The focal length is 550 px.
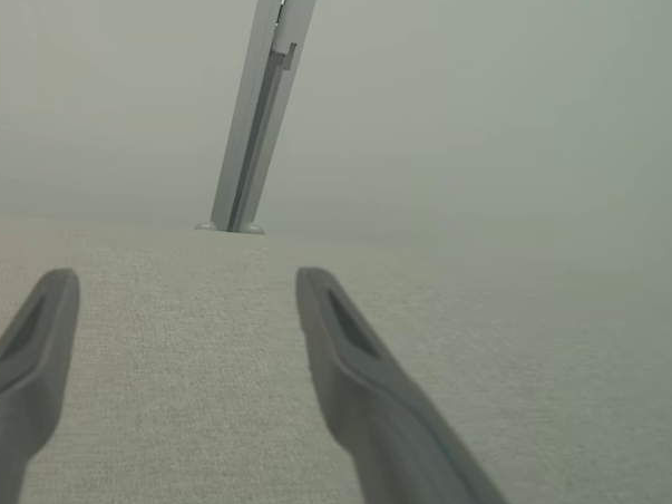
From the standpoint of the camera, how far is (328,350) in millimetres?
86

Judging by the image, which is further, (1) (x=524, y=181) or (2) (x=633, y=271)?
(2) (x=633, y=271)

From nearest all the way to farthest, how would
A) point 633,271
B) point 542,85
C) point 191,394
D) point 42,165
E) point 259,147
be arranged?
point 191,394
point 42,165
point 259,147
point 542,85
point 633,271

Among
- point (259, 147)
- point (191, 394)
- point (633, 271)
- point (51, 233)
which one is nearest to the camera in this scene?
point (191, 394)

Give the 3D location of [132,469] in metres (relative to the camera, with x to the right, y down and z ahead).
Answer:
(-0.086, 0.095, 0.223)

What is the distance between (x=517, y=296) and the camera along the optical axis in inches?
20.75

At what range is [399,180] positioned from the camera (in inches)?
34.36

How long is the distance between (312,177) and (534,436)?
0.542m

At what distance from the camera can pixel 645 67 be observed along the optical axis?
3.071 ft

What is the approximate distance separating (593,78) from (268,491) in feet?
2.825

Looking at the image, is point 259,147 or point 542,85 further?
point 542,85

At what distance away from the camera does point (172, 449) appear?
0.240m

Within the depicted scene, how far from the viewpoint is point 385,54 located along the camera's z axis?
2.506ft

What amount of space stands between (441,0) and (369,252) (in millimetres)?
415

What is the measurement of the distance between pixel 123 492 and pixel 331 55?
0.640 metres

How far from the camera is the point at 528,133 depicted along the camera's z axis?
91.6 cm

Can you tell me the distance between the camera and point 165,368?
283 mm

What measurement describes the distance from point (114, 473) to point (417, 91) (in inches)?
27.63

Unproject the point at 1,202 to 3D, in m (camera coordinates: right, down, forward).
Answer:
(-0.429, -0.065, 0.635)

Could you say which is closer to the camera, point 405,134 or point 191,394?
point 191,394

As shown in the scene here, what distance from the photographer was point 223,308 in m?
0.354

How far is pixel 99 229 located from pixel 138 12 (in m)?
0.329

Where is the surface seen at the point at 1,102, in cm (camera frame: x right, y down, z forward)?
(-39.5, -18.2, 58.4)
